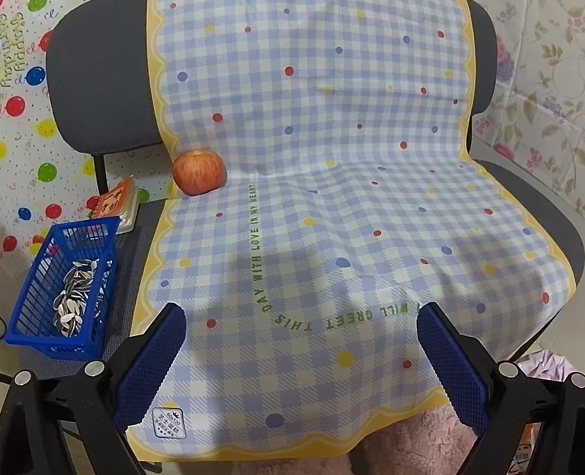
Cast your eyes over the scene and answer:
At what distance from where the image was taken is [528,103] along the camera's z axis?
50.4 cm

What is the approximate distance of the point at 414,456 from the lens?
0.860 feet

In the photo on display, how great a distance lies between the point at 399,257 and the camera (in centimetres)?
30.4

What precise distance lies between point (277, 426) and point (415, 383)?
14.9 centimetres

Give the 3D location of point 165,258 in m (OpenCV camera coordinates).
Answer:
(-0.153, 0.027, 0.331)

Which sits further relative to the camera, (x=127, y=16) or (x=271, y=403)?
(x=127, y=16)

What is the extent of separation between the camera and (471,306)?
26.3 cm

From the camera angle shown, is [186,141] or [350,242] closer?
[350,242]

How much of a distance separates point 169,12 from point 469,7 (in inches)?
21.78

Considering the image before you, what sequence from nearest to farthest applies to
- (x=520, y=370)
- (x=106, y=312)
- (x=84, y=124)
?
(x=520, y=370) < (x=106, y=312) < (x=84, y=124)

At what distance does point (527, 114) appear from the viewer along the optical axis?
20.57 inches

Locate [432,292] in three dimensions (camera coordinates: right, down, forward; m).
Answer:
(0.141, 0.057, 0.270)

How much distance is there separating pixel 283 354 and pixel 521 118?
78.6cm

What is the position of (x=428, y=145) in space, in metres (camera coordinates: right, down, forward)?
(0.267, -0.179, 0.515)

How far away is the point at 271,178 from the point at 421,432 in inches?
17.27

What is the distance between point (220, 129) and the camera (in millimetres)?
422

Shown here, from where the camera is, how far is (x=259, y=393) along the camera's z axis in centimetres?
21.6

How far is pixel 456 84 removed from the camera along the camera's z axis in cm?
44.2

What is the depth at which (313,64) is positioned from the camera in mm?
390

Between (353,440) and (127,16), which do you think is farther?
(127,16)

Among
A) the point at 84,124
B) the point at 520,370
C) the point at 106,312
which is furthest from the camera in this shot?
the point at 84,124

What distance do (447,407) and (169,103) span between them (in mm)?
577

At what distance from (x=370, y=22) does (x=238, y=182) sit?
1.151 feet
